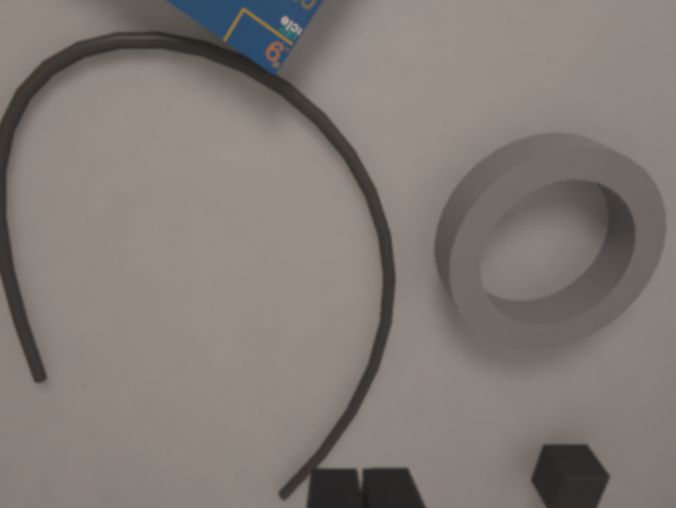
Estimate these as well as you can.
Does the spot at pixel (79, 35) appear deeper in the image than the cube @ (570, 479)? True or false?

False.

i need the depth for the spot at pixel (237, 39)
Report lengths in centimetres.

About 23.7 cm.

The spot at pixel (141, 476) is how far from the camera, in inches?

About 13.8 in.

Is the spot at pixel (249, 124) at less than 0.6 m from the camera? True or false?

True.

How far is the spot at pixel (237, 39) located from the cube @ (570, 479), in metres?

About 0.299 m.

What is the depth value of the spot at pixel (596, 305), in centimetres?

About 31.8 cm.

